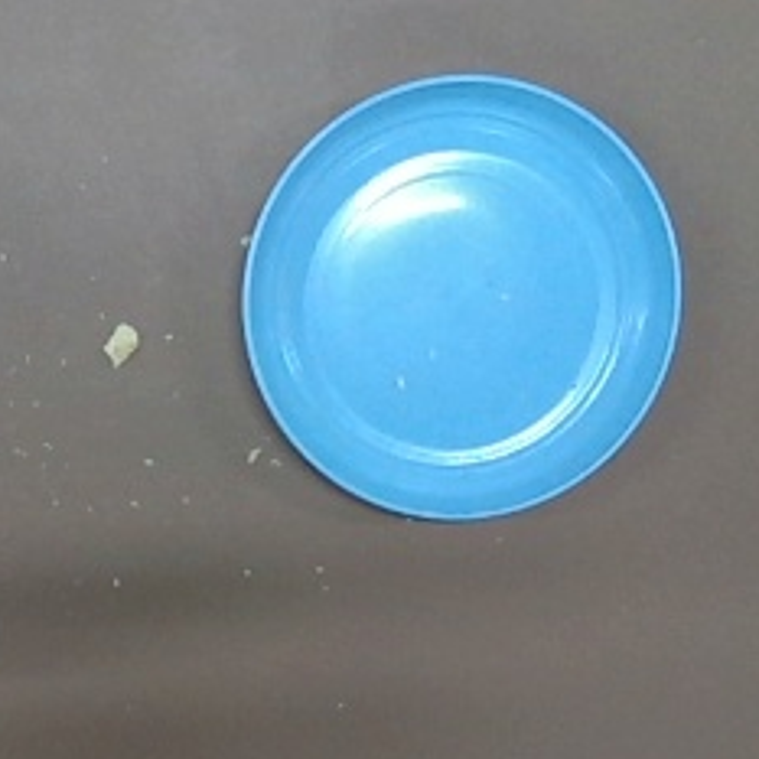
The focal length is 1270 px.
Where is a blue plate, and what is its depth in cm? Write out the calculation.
Pixel: (464, 288)
Edge pixels: (305, 455), (618, 141)
Apparent size = sqrt((618 - 305)^2 + (455 - 141)^2) = 443 px
True size ≈ 19.8 cm
Depth = focal length * true size / apparent size = 1270 * 19.8 / 443 = 56.8 cm
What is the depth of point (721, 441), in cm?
60.3
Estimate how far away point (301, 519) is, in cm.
60.6
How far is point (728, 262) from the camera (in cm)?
59.1
